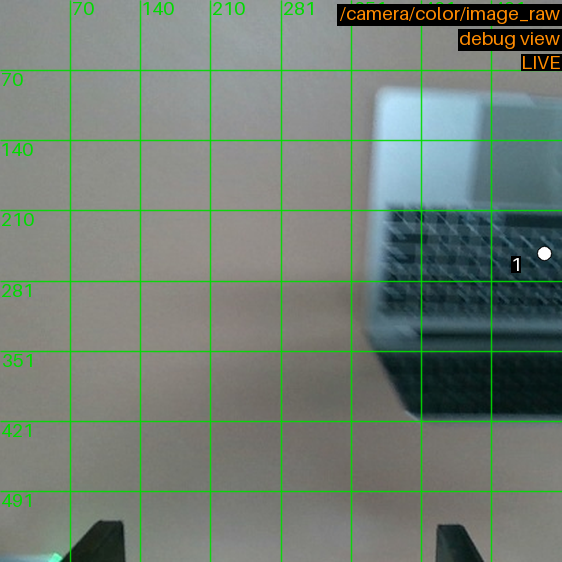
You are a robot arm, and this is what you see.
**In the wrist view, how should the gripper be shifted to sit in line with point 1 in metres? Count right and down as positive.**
[0.218, -0.107]

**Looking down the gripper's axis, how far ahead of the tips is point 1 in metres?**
0.328

